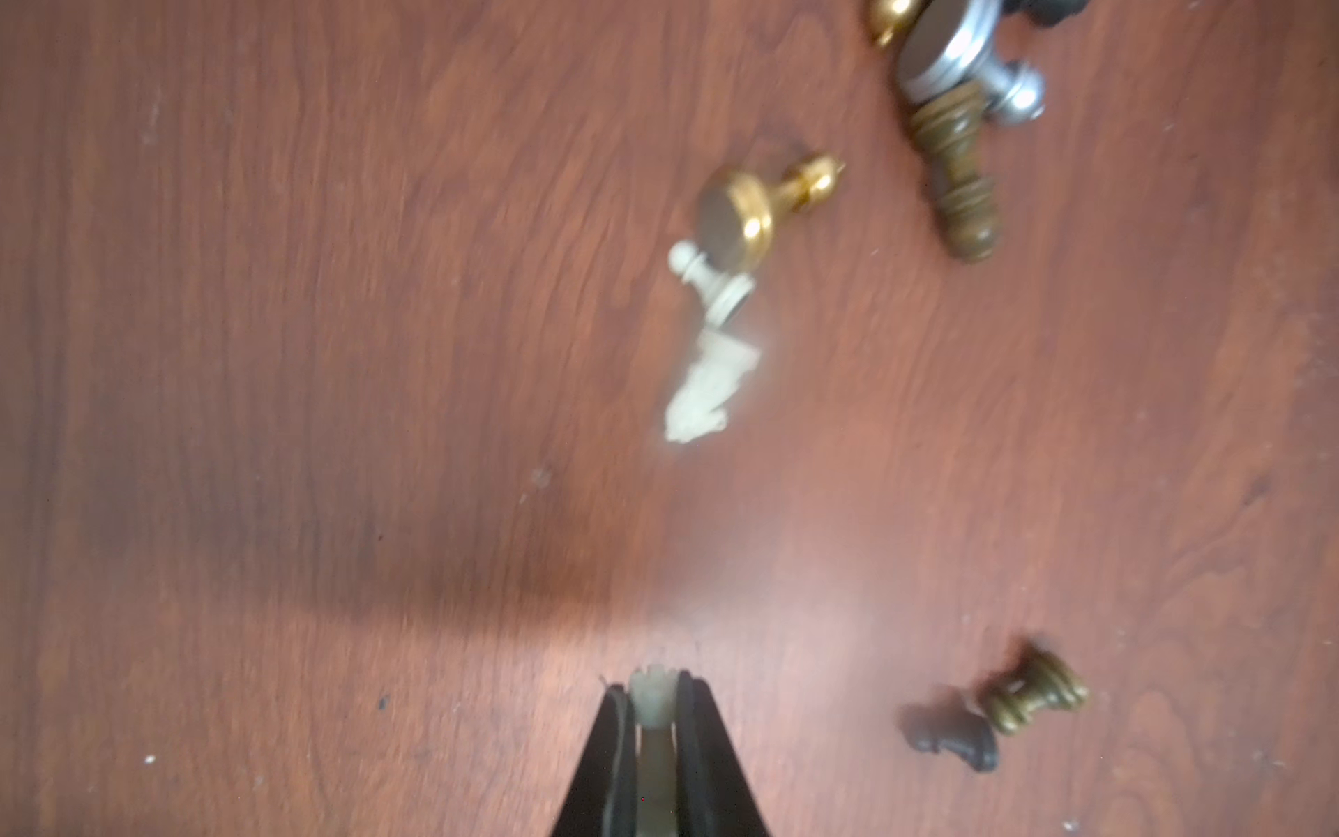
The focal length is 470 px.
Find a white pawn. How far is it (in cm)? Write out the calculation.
Position in the image: (722, 289)
Edges: (671, 249), (737, 307)
Apparent size = sqrt((737 - 671)^2 + (307 - 249)^2) = 88 px
Physical size: about 2.5 cm
Distance from the camera = focal length * physical size / apparent size = 470 * 2.5 / 88 = 13.4 cm
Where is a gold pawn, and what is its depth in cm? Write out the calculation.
Position in the image: (1048, 687)
Edges: (996, 728), (1070, 669)
Apparent size = sqrt((1070 - 996)^2 + (728 - 669)^2) = 95 px
Physical size: about 3.1 cm
Distance from the camera = focal length * physical size / apparent size = 470 * 3.1 / 95 = 15.3 cm
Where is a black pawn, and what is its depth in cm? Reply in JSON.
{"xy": [946, 727], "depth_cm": 15.8}
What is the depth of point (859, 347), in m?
0.146
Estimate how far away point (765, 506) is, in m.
0.147
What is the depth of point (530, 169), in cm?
13.3
